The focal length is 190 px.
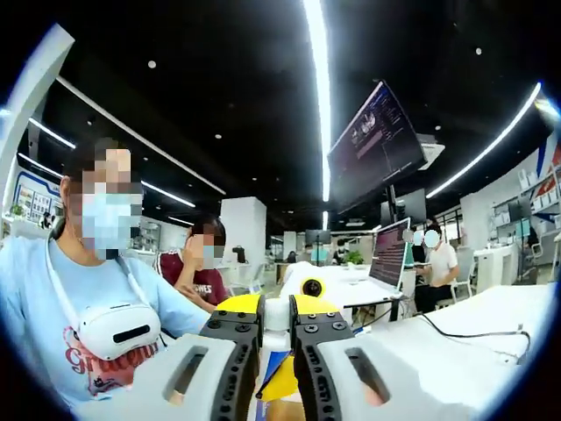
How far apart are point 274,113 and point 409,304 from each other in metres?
2.975

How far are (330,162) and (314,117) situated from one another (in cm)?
175.5

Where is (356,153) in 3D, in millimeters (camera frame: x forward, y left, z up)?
(723, -338, 248)

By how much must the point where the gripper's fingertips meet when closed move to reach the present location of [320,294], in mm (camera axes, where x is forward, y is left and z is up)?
(59, -36, -38)

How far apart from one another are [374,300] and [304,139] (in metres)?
2.792

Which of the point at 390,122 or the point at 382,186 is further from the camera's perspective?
the point at 382,186

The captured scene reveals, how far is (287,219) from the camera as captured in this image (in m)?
5.731

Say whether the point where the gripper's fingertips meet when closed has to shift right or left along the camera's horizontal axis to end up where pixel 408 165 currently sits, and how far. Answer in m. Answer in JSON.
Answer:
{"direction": "right", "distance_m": 0.384}

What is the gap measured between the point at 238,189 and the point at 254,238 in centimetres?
128.5

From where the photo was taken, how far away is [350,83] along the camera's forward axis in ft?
5.716

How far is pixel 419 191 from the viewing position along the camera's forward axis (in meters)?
1.450

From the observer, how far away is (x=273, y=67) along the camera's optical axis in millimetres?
1620

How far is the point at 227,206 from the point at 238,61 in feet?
12.682

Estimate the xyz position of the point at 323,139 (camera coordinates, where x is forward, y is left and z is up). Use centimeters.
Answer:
(236.0, -62.9, 96.8)

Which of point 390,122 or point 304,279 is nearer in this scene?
point 304,279

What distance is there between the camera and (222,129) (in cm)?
259.3

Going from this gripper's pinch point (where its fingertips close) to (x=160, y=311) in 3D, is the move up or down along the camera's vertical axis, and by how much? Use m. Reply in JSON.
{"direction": "down", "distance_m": 0.173}

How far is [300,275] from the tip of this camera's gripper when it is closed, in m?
0.086

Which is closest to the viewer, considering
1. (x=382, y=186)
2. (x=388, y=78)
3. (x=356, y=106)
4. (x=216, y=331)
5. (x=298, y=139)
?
(x=216, y=331)

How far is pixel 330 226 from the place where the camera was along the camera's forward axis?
5.677 m

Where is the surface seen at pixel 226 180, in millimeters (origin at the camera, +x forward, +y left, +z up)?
(4138, 1194, 697)

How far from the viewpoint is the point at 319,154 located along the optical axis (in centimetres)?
319.5

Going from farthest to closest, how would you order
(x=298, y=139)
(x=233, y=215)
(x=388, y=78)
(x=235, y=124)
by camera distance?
1. (x=233, y=215)
2. (x=298, y=139)
3. (x=235, y=124)
4. (x=388, y=78)

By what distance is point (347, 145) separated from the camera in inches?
30.66

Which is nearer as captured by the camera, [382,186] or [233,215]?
[382,186]

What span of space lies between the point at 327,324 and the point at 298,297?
1.37 inches

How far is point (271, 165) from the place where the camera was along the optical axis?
358.3 centimetres
